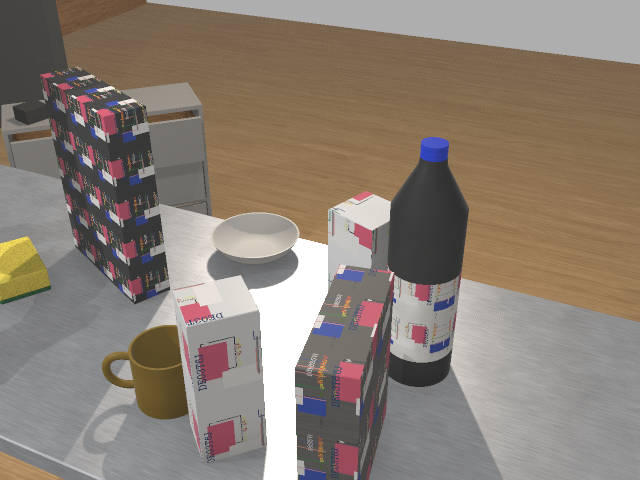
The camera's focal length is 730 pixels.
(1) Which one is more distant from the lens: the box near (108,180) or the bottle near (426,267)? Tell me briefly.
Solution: Farther: the box
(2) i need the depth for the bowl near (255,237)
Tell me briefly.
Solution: 1.209 meters or so.
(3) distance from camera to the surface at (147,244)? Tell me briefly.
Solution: Maybe 1.029 meters.
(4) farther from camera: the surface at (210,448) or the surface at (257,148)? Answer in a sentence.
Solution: I'd go with the surface at (257,148).
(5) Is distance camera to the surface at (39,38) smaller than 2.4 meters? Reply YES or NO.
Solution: NO
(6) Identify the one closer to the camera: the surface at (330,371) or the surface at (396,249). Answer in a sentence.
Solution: The surface at (330,371) is nearer the lens.
